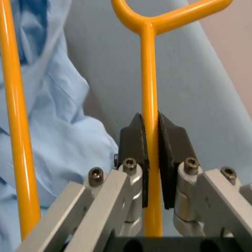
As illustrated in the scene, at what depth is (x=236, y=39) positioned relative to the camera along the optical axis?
545mm

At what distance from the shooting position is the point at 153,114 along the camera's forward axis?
0.122 meters

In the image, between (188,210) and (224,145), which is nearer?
(188,210)

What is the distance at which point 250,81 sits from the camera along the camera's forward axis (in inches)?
21.23

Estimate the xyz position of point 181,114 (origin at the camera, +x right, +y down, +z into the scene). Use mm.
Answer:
(167, -26, 508)

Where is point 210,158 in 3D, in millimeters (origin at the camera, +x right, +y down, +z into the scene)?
(248, 72, 486)

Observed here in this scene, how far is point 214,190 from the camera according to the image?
6.7 centimetres

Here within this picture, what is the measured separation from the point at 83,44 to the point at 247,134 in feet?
1.856

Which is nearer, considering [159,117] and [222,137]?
[159,117]

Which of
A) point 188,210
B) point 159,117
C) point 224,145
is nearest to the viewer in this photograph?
point 188,210

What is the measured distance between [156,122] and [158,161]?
0.068ft

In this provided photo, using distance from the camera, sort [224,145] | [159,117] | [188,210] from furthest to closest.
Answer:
[224,145]
[159,117]
[188,210]

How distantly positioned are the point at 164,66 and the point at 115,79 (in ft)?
0.540

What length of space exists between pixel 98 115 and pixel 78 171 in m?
0.346

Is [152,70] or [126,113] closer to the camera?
[152,70]

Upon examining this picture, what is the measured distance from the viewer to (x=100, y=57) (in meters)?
0.593

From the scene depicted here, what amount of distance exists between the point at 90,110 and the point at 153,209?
0.466 meters

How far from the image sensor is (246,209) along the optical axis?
57 mm

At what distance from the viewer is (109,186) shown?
73 millimetres

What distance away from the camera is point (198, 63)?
0.486 meters

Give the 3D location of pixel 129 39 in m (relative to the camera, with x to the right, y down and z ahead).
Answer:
(0.014, -0.207, 0.550)

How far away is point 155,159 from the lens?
11.7 centimetres

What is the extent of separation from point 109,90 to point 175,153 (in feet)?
1.683
